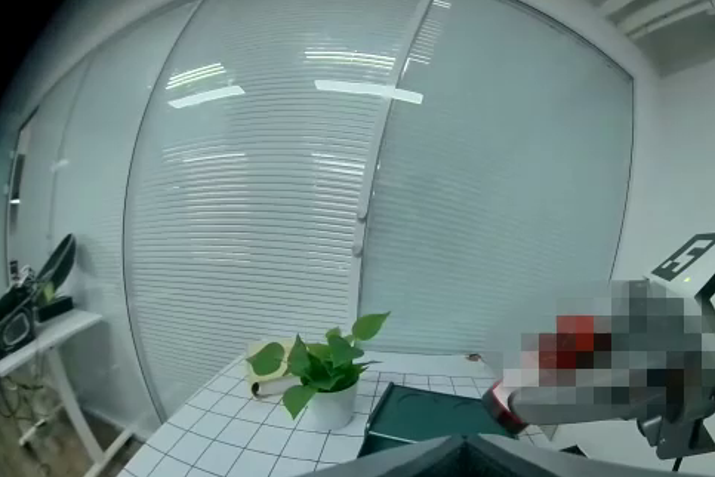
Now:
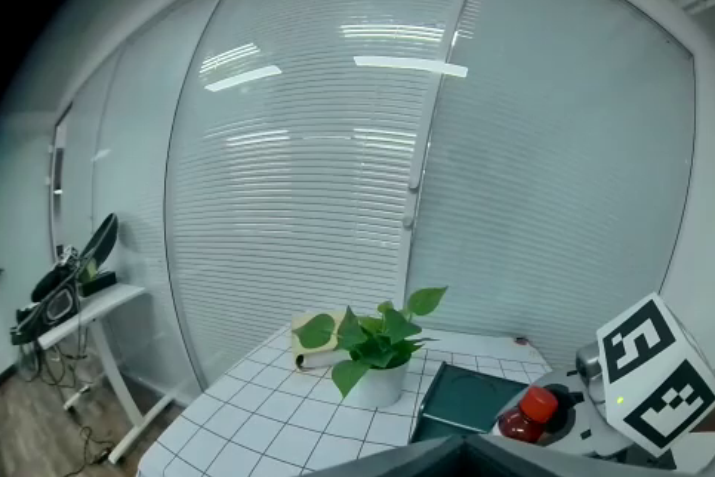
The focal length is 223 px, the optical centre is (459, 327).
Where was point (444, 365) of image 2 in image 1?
[391, 385]
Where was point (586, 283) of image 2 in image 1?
[532, 298]
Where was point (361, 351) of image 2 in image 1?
[310, 376]
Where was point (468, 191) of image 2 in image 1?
[414, 219]
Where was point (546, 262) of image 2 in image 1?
[492, 282]
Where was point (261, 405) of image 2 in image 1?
[220, 432]
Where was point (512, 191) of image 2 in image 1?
[455, 217]
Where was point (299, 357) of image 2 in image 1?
[255, 385]
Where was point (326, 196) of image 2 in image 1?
[279, 226]
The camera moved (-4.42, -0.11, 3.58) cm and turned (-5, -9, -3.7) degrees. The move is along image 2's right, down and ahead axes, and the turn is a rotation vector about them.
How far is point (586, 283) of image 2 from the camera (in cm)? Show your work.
Same point in image 1: (532, 298)
Lens distortion: too large to triangulate
Depth ≈ 75.9 cm
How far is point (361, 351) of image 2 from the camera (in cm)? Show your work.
Same point in image 1: (310, 376)
Lens distortion: too large to triangulate
Depth ≈ 34.6 cm
